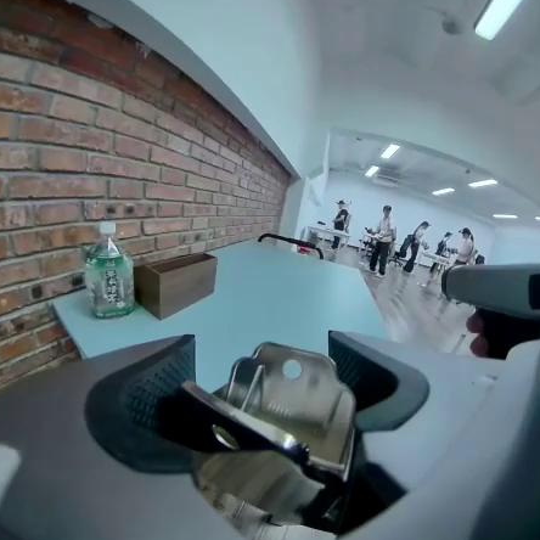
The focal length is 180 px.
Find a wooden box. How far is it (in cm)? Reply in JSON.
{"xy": [176, 285], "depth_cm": 37.1}
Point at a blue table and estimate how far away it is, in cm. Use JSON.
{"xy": [274, 286], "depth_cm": 64.3}
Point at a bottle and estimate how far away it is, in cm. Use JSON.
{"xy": [110, 277], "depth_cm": 28.5}
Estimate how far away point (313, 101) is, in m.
1.631
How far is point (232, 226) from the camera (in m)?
1.062
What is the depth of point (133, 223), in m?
0.470
